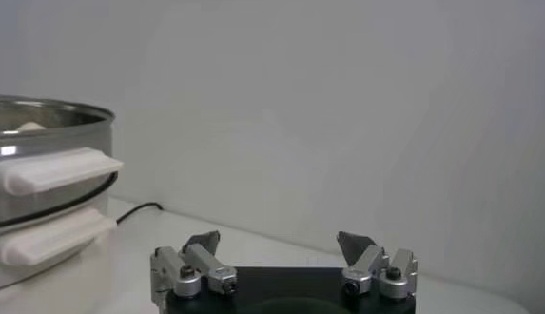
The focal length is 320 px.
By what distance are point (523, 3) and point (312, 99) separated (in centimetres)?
29.2

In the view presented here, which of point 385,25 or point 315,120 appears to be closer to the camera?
point 385,25

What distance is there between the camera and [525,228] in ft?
1.488

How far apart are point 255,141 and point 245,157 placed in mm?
35

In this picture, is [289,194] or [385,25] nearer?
[385,25]

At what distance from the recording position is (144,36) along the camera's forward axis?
60.3cm

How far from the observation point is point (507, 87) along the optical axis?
429 mm

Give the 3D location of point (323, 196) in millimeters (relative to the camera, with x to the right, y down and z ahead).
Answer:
(87, 67, 538)

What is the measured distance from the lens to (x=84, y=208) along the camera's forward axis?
0.948 ft

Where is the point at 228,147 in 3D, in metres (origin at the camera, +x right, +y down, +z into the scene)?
(-0.081, -0.016, 0.579)

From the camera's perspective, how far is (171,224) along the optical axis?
1.922 ft

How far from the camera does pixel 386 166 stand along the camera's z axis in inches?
19.55

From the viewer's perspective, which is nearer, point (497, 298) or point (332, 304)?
point (332, 304)

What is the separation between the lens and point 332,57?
495 millimetres

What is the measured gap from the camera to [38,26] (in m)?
0.676

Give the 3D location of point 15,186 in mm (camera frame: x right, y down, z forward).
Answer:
(-178, 20, 212)

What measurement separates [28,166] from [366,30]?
17.54 inches

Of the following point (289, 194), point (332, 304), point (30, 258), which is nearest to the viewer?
point (332, 304)

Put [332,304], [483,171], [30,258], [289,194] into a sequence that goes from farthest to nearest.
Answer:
[289,194] > [483,171] > [30,258] > [332,304]

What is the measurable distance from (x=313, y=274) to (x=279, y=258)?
363 millimetres

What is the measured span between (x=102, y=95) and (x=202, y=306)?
25.54 inches

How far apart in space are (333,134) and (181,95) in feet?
0.969

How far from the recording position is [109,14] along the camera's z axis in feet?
2.024
